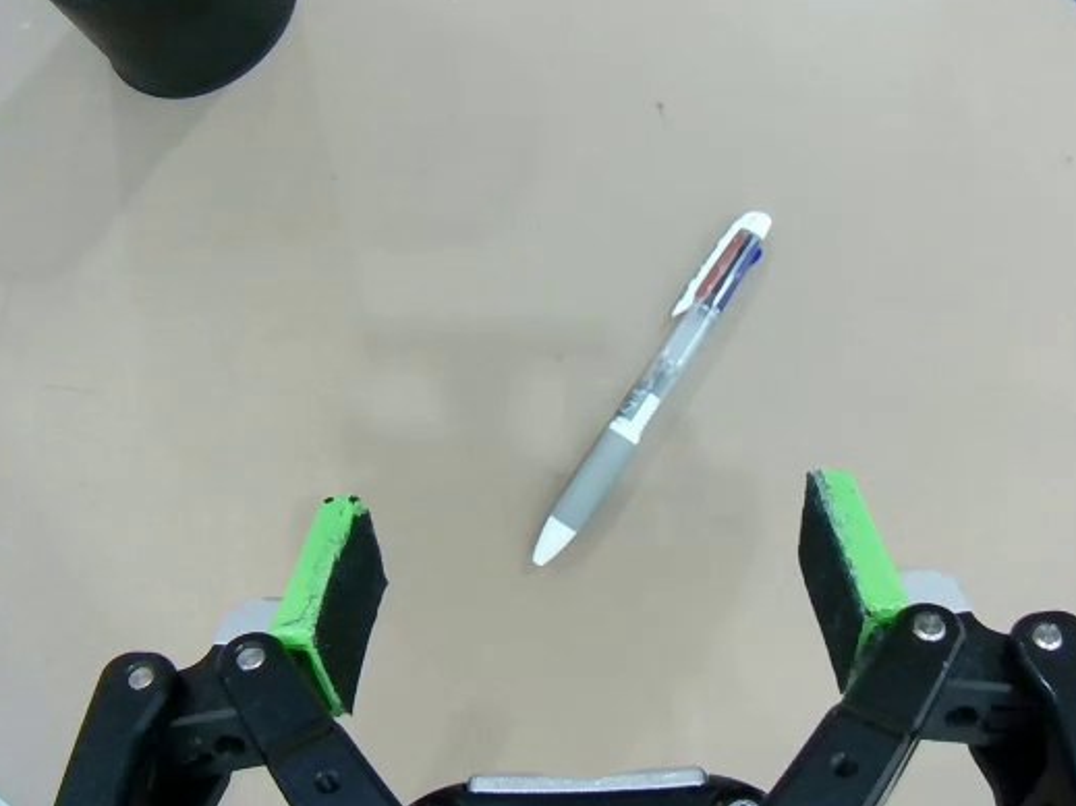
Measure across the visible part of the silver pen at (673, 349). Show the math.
Real size ≈ 14.1 cm
Endpoints: (536, 564), (760, 213)
Size in the image = √((760 - 536)² + (564 - 213)²) = 416 px
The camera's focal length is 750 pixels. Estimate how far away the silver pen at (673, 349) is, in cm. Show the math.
Distance from the camera = focal length × real size / size in the image = 750 × 14.1 / 416 = 25.4 cm
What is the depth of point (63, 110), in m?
0.23
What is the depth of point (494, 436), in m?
0.24
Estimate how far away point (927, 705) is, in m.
0.07
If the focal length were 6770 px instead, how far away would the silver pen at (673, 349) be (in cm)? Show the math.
Distance from the camera = focal length × real size / size in the image = 6770 × 14.1 / 416 = 229.5 cm
